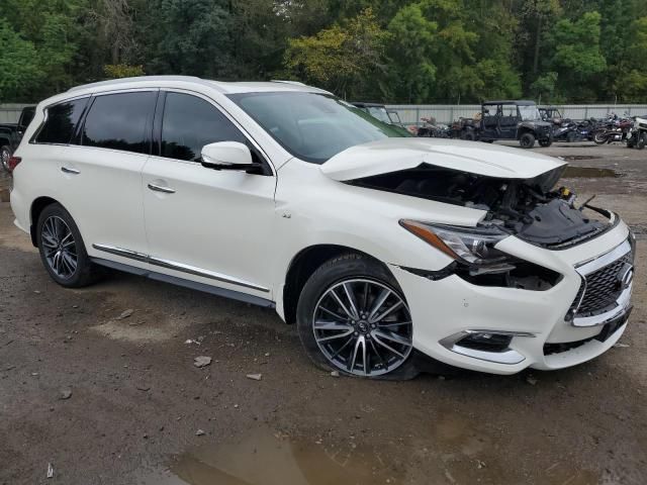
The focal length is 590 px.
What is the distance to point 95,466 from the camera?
118 inches

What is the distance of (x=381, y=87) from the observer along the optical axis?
4369 centimetres

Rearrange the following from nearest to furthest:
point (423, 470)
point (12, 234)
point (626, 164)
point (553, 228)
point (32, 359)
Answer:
1. point (423, 470)
2. point (553, 228)
3. point (32, 359)
4. point (12, 234)
5. point (626, 164)

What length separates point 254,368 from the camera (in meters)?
3.99

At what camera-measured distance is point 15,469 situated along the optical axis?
2.98 meters

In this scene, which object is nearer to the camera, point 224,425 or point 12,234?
point 224,425

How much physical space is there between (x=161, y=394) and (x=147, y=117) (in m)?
2.19

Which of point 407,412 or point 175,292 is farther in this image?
point 175,292

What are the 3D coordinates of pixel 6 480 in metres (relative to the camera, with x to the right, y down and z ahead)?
(-1.55, 1.16, 2.90)

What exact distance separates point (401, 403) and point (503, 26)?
54.8 metres

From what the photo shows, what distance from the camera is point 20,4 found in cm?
2591

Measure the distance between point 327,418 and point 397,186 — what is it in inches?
56.9

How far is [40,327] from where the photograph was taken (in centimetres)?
474

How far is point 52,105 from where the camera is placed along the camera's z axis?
5543 millimetres

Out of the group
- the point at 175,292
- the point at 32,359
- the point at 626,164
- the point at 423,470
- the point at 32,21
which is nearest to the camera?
the point at 423,470

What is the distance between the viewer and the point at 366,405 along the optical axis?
136 inches

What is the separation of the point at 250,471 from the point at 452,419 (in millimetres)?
1158

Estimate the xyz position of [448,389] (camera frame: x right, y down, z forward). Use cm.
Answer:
(76, 90, 364)

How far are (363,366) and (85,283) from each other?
3.11 m

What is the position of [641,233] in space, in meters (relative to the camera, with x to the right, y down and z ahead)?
(3.93, -0.11, 7.36)

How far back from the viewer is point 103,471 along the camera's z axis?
2.95 m

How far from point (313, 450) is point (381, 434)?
0.38 meters
